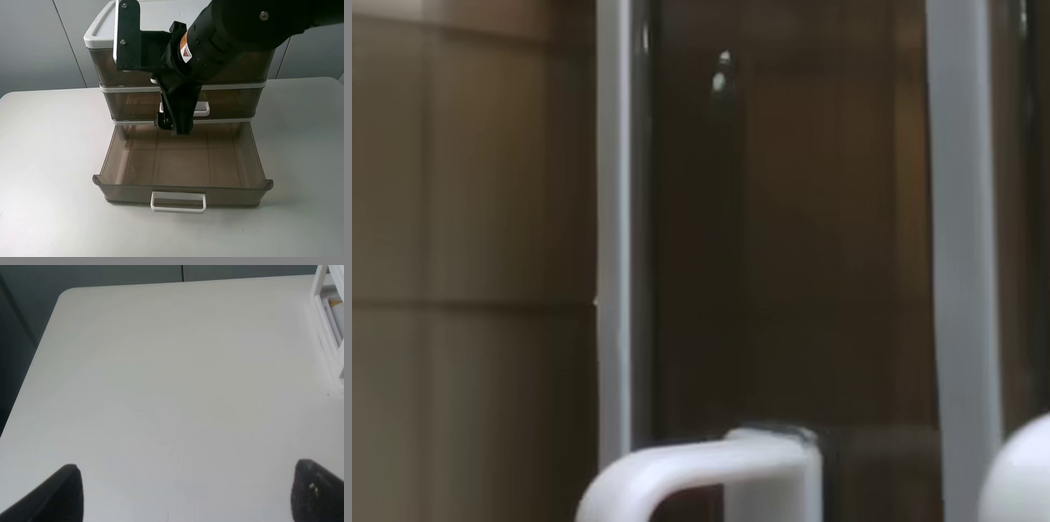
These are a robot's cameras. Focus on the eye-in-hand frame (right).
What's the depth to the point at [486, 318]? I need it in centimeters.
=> Approximately 33.7cm
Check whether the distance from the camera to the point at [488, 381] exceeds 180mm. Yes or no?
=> Yes
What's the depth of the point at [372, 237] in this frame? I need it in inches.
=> Approximately 12.5in
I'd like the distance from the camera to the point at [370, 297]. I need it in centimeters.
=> Approximately 31.9cm
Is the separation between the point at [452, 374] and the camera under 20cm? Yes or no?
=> No
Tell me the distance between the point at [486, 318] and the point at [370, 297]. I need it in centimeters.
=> Approximately 3.1cm
